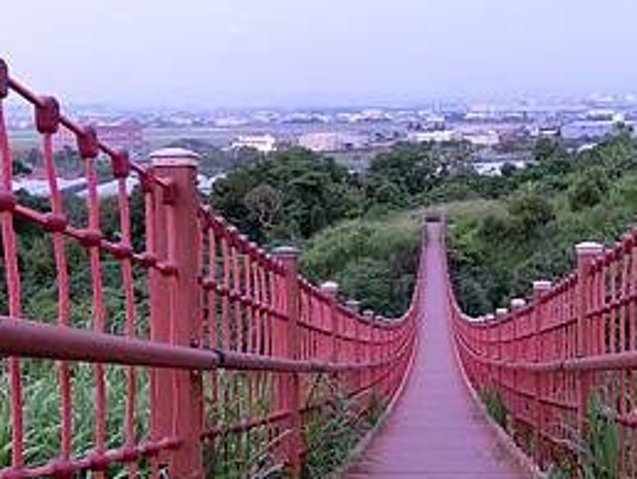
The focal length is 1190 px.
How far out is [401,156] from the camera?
60328mm

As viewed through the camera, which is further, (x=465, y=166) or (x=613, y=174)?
(x=465, y=166)

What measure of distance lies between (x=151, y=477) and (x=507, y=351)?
6051 mm

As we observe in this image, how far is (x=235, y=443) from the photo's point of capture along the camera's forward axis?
11.5 feet

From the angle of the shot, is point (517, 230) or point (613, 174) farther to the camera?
point (517, 230)

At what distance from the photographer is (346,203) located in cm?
4749

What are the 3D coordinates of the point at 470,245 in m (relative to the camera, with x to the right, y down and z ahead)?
(4.75, 0.19, 36.87)

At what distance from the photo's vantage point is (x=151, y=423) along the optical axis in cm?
281

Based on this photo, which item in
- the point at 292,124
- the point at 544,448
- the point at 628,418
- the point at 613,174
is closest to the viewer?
the point at 628,418

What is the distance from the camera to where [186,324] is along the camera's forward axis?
2.94m

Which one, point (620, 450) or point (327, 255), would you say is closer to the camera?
point (620, 450)

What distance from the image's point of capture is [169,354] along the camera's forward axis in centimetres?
248

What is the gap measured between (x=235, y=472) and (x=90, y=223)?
1248mm

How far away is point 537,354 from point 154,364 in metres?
4.26

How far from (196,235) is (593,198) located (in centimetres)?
2387

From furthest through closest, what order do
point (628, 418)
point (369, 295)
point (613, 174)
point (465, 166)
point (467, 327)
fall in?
1. point (465, 166)
2. point (369, 295)
3. point (613, 174)
4. point (467, 327)
5. point (628, 418)

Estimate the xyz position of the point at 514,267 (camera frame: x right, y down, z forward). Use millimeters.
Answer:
(5185, 749, 31050)

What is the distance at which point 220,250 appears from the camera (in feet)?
12.3

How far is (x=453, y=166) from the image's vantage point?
62.4 meters

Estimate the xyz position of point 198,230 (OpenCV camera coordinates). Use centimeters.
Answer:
(-30, -2, 311)

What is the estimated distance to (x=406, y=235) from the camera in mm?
39579

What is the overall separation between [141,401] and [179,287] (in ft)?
3.25

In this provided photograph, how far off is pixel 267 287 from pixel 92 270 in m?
2.27
